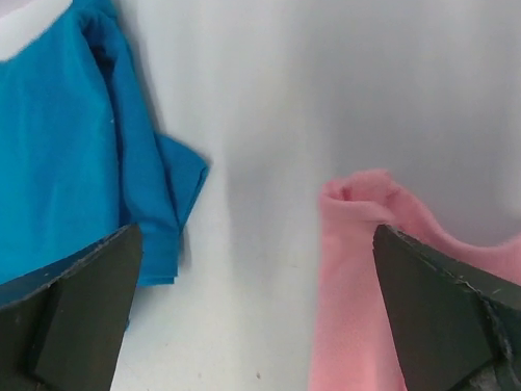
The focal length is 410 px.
TCP approach distance the blue t-shirt at pixel 17,174:
74 mm
lateral correction for the blue t-shirt at pixel 17,174:
142 mm to the left
